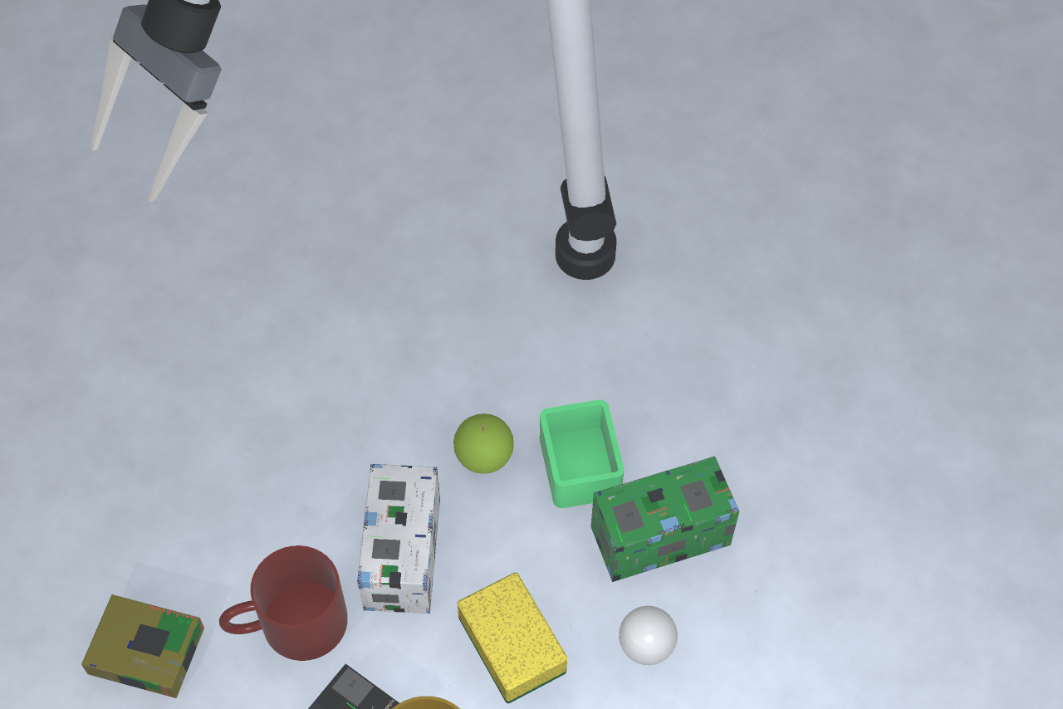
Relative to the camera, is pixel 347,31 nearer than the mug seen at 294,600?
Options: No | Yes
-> No
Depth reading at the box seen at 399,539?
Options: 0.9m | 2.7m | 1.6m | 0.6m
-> 1.6m
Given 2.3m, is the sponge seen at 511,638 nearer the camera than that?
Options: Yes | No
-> Yes
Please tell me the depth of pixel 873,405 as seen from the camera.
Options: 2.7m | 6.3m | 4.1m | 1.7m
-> 1.7m
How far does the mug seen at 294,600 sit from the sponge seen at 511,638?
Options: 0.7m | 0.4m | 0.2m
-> 0.2m
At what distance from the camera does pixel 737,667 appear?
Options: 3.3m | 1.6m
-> 1.6m
